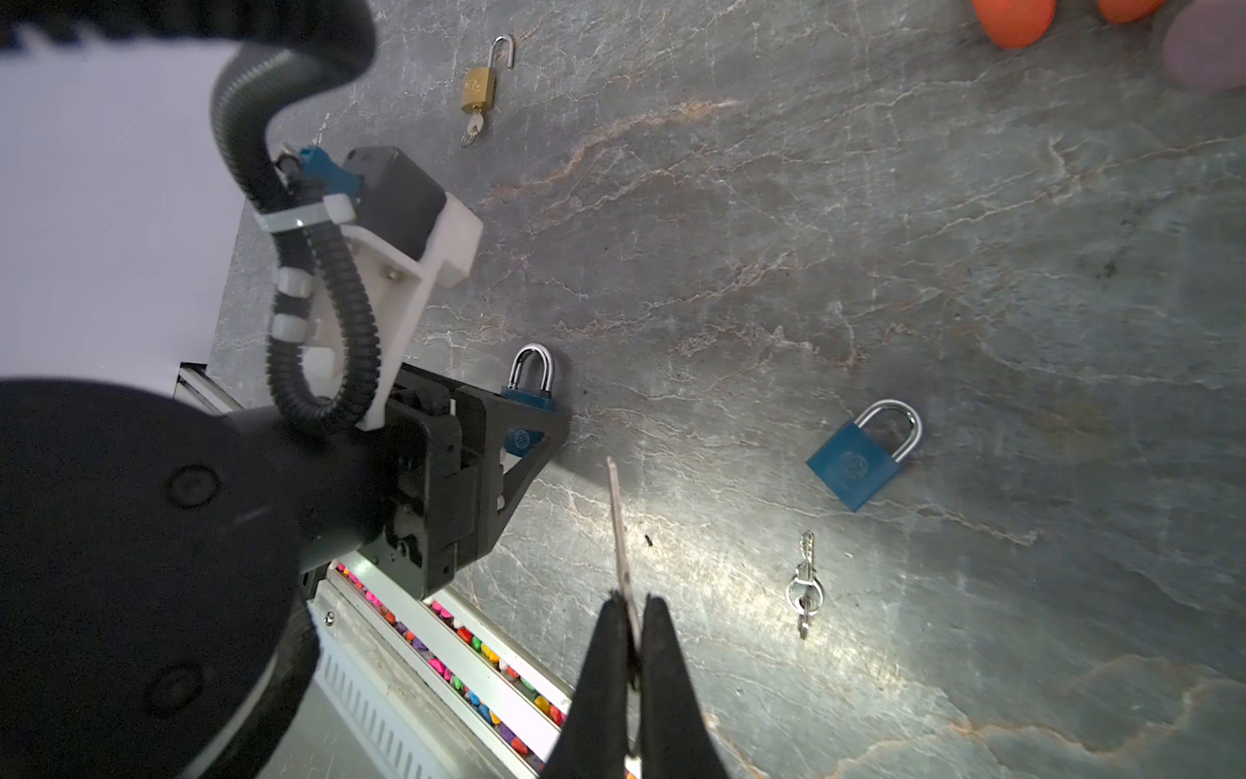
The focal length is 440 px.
Along its longest axis, the blue padlock near [850, 463] measures 4 cm.
Checking the brass padlock near [482, 79] against the blue padlock near [850, 463], the farther from the camera turns out to be the brass padlock.
